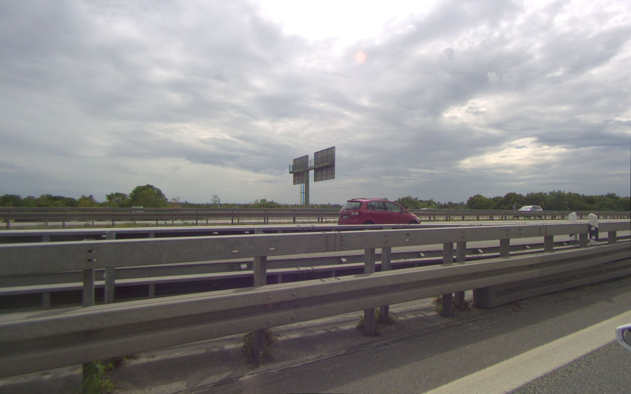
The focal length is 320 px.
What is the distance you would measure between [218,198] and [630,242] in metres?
42.3

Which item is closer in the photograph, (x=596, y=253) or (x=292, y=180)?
(x=596, y=253)

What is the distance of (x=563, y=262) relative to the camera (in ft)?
17.3

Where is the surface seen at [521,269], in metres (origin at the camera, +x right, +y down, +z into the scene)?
(2.87, 0.96, 4.57)

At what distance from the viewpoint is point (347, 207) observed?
44.7 ft

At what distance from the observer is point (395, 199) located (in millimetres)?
69827

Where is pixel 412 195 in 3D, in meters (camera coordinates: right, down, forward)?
(20.67, -0.84, 70.82)

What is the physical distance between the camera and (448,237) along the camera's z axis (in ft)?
13.6

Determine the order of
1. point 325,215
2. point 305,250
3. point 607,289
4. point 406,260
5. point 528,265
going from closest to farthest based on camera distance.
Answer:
1. point 305,250
2. point 406,260
3. point 528,265
4. point 607,289
5. point 325,215

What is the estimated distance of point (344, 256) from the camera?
4.30 meters

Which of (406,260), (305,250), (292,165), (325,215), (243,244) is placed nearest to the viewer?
(243,244)

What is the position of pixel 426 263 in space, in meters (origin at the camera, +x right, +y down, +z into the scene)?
(1.56, 0.89, 4.66)

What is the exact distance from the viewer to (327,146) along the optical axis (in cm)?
4519

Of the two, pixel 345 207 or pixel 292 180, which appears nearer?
pixel 345 207

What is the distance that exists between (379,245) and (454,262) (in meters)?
1.04

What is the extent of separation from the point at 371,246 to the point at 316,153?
4483 centimetres

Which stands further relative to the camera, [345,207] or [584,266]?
[345,207]

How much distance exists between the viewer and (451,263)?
423cm

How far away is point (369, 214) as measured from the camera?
14.0 meters

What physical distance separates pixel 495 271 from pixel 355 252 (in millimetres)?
1934

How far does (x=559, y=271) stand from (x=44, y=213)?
19.3 meters

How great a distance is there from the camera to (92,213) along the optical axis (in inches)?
620

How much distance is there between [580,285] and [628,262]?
2.21 meters
